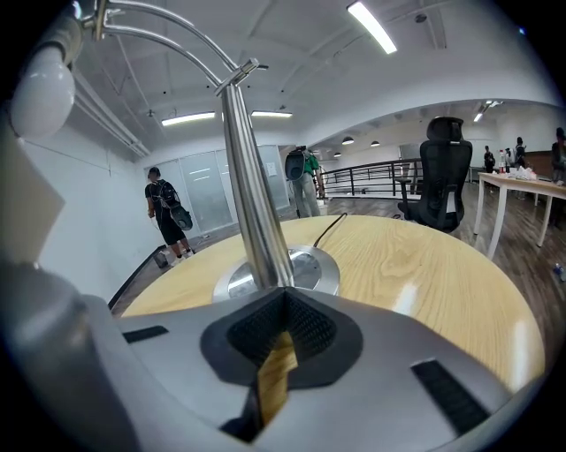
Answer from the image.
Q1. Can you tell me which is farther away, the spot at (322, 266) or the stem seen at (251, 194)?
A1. the spot at (322, 266)

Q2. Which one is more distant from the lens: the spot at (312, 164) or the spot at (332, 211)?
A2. the spot at (332, 211)

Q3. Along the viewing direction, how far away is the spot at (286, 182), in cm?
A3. around 531.3 cm

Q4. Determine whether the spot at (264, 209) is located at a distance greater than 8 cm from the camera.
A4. yes

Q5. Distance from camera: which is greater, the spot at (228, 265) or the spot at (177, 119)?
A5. the spot at (177, 119)

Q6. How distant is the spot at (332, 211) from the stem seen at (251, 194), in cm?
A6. around 321.7 cm

